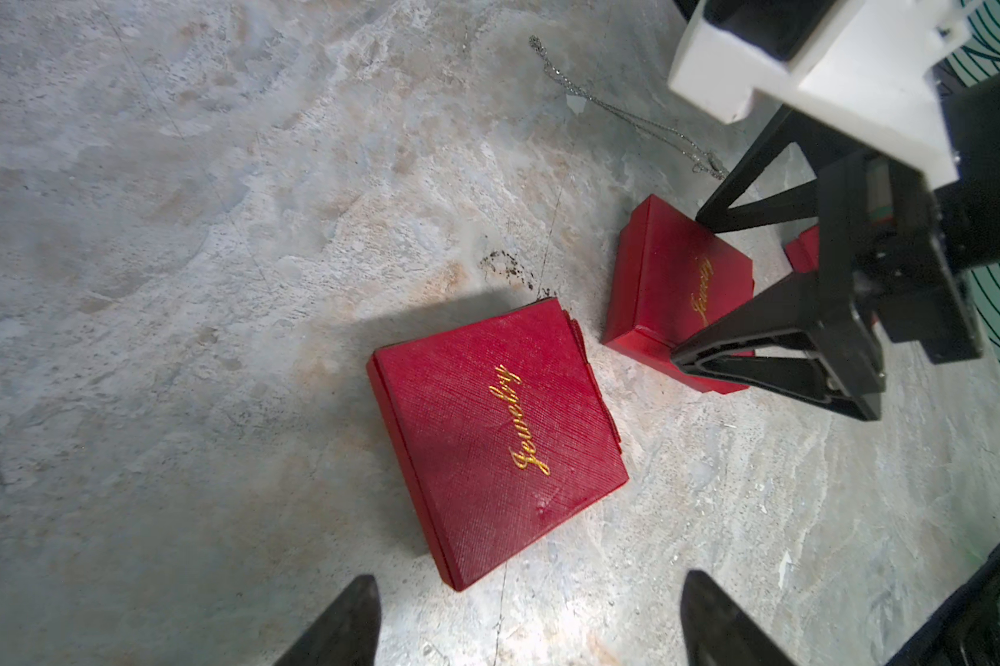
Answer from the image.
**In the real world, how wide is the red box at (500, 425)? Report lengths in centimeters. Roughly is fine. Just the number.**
9

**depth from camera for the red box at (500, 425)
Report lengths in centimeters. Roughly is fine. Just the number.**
16

